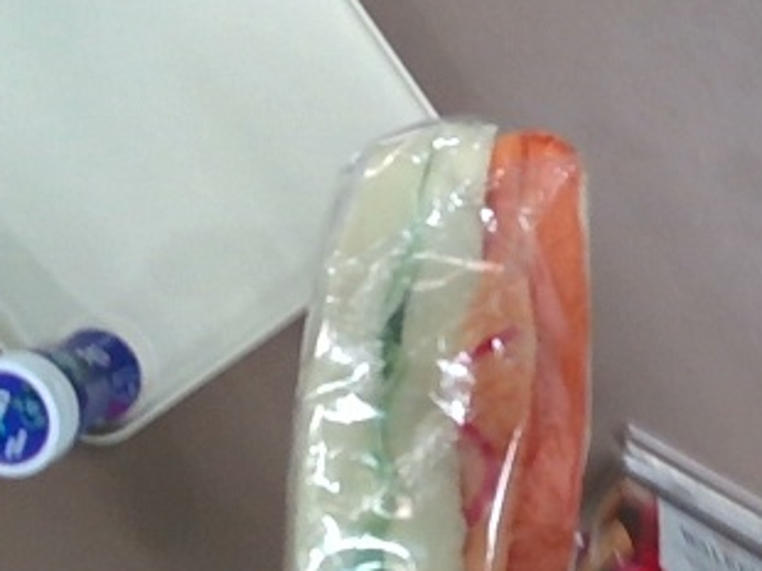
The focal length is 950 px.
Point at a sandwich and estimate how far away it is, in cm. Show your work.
Position in the image: (426, 493)
Edges: (287, 495), (579, 520)
Apparent size = √((579 - 287)² + (520 - 495)²) = 293 px
True size ≈ 4.6 cm
Distance = focal length · true size / apparent size = 950 · 4.6 / 293 = 14.9 cm
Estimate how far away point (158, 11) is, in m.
0.473
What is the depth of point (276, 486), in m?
0.506
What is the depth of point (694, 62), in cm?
44.4
